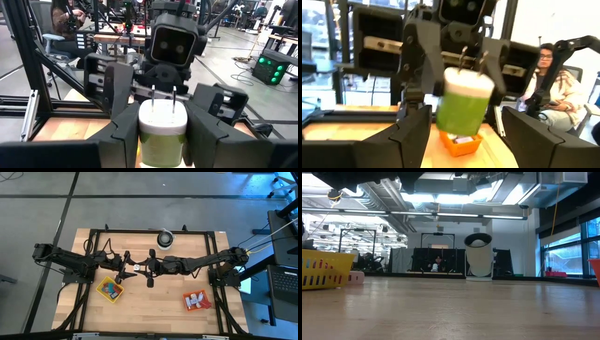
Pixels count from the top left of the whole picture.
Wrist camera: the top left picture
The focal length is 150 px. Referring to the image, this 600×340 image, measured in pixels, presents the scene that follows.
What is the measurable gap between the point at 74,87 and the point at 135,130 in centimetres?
45.1

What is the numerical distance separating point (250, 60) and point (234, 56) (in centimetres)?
41.0

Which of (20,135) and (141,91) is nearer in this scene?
(141,91)

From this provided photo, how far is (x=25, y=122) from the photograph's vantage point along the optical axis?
436 mm

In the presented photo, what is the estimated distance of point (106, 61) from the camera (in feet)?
0.556

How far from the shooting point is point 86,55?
188.3cm

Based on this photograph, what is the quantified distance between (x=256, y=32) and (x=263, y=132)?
6656 mm

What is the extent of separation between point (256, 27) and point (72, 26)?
6418 millimetres

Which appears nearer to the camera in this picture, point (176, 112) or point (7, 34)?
point (176, 112)

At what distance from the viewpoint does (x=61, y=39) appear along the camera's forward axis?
184.0cm

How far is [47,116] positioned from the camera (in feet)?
1.675

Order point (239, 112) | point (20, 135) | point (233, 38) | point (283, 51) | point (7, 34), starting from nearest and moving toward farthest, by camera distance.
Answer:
point (239, 112) → point (20, 135) → point (283, 51) → point (7, 34) → point (233, 38)

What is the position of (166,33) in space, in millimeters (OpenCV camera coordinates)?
(20, -54, 165)

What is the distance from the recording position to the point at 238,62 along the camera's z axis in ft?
12.551

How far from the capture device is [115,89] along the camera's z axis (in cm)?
14.8

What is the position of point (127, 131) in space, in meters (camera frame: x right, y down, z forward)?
(-0.009, 0.021, 0.066)

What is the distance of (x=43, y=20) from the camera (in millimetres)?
1952
